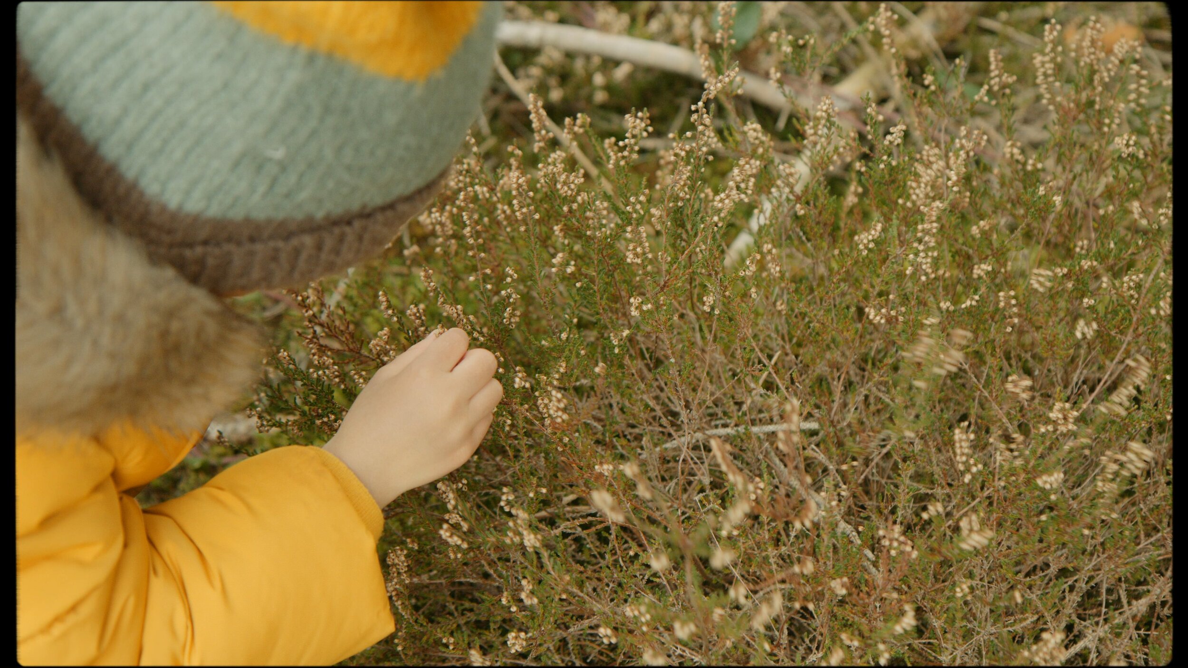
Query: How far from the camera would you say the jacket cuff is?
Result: about 593 millimetres
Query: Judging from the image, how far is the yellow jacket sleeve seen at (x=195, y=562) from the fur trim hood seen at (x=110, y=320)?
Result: about 141 millimetres
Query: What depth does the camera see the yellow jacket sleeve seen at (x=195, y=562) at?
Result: about 549 millimetres
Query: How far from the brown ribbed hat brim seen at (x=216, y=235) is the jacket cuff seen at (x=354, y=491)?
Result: about 171 millimetres
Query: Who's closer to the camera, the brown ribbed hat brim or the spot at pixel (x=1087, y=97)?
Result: the brown ribbed hat brim
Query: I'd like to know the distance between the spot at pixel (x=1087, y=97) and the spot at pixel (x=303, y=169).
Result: about 563 millimetres
